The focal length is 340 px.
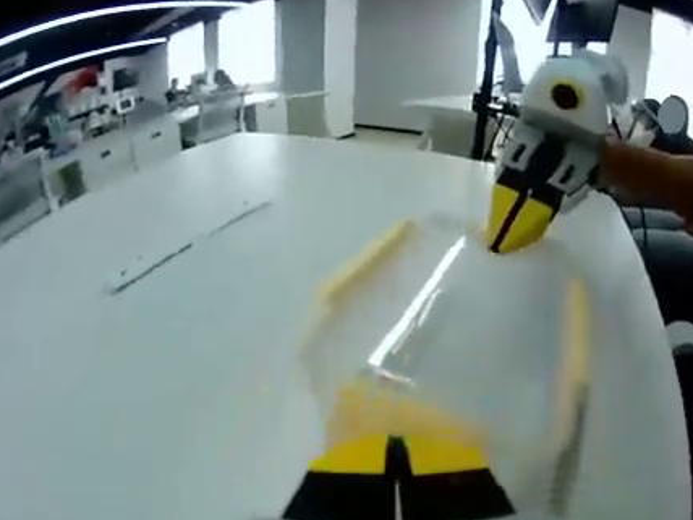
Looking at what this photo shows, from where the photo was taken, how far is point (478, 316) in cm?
28.5

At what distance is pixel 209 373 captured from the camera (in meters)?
0.240

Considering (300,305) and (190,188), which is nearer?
(300,305)

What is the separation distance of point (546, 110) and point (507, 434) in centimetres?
24.4

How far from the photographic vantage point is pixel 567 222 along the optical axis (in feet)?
1.524

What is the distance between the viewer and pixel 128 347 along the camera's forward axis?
0.857 ft

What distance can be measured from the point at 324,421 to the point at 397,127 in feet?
16.302

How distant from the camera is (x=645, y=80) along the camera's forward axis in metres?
2.585

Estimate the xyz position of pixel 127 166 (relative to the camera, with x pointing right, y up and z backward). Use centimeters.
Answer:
(-146.9, 62.7, -185.6)

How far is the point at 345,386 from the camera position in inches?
9.02

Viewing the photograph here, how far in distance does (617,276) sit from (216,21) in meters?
6.488

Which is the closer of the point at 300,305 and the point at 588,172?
the point at 588,172

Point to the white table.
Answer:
(80,425)

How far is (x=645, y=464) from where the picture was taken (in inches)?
5.20

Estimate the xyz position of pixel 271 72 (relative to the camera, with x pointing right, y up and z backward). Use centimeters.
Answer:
(-120.9, 281.1, -450.1)

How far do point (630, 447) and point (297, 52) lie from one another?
4.747 m

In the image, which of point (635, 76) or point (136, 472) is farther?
point (635, 76)

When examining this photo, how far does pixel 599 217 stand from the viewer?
49.0cm
